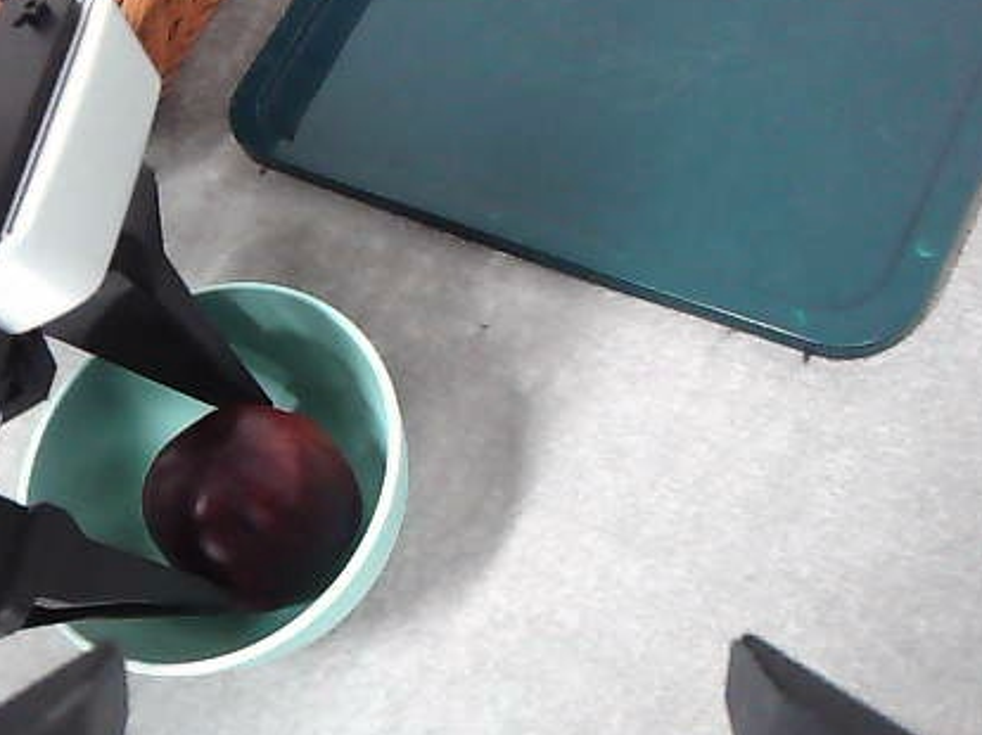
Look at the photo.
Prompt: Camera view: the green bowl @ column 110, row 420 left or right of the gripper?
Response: left

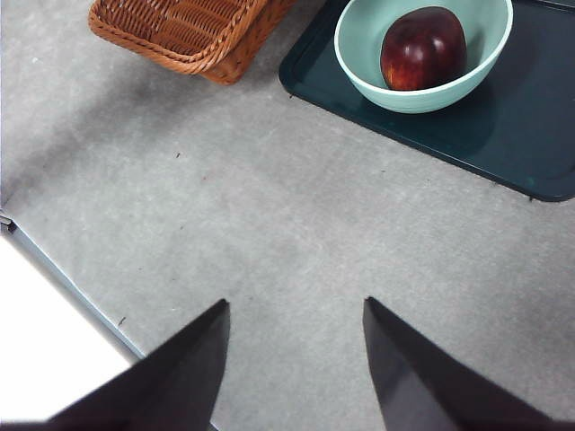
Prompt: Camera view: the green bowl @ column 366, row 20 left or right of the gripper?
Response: right

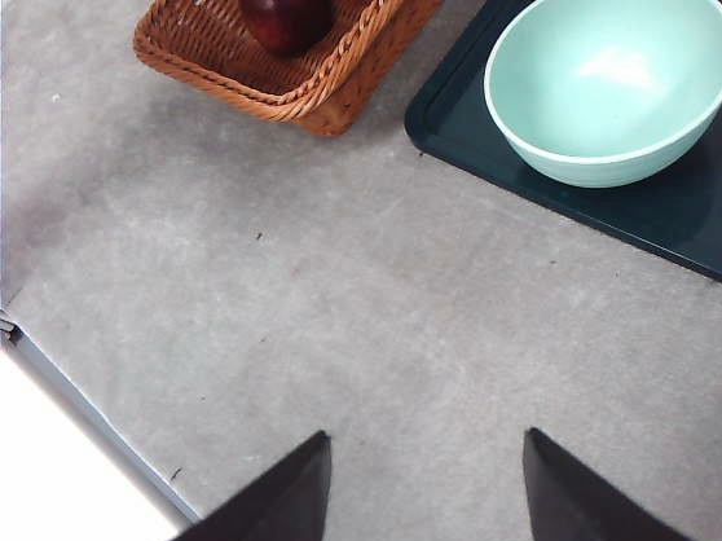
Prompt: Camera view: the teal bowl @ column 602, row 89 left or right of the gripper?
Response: right

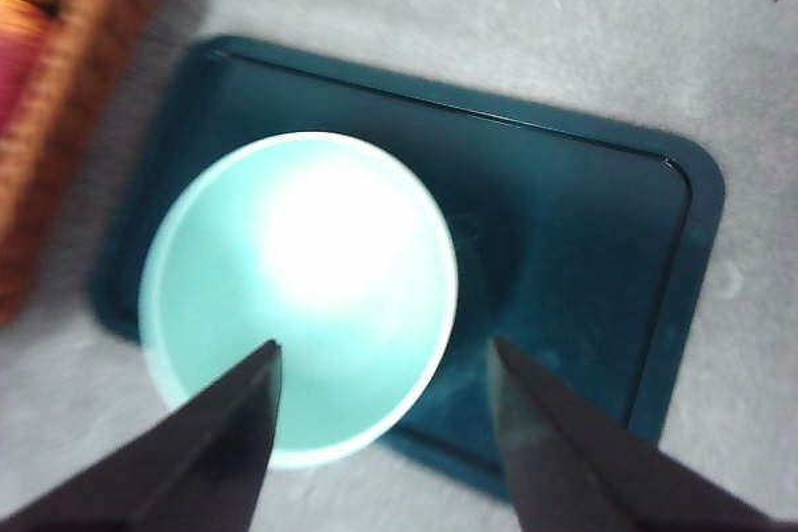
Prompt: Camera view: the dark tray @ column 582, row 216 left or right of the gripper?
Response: right

